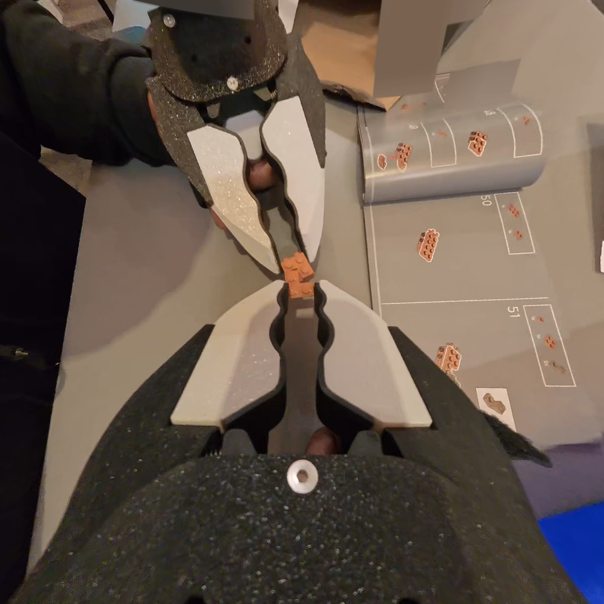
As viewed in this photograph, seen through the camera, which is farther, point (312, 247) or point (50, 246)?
point (50, 246)

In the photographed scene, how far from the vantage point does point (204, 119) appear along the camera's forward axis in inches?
5.83

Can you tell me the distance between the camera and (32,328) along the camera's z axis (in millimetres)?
206

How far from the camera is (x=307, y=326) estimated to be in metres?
0.202

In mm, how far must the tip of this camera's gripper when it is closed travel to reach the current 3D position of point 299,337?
67

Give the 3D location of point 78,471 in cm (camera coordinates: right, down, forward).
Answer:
(-17.0, 12.9, 19.3)

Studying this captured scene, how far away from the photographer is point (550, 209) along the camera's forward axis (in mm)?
199

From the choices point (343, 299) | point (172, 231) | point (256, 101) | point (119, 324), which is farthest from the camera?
point (172, 231)

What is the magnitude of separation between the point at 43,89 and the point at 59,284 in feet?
0.613

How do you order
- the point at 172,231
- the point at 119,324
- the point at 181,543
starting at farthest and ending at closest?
the point at 172,231
the point at 119,324
the point at 181,543

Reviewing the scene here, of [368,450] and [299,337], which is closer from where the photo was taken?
[368,450]

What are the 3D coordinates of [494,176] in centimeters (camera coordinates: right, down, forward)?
(14.4, -9.4, 19.0)

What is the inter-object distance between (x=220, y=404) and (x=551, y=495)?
0.206 metres

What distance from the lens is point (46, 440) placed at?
0.204m

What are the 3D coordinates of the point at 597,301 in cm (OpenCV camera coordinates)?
(20.5, -0.1, 17.6)

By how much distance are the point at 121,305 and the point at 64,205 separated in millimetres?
129

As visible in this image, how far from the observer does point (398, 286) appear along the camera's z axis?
198 millimetres

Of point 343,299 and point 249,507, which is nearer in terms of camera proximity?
point 249,507

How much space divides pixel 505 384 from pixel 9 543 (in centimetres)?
34.6

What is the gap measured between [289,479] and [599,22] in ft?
1.558

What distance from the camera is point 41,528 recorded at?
0.184m

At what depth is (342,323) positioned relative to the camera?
97 mm

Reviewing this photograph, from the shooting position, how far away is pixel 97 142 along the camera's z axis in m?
0.271

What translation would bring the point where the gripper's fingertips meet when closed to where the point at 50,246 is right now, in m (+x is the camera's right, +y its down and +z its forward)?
(-0.233, -0.042, 0.092)

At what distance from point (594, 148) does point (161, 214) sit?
39.2cm

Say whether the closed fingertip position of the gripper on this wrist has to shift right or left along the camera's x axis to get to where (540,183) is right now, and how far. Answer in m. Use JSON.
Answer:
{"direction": "right", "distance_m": 0.195}

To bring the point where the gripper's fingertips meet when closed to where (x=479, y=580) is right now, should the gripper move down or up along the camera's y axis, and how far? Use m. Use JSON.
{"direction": "down", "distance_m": 0.052}
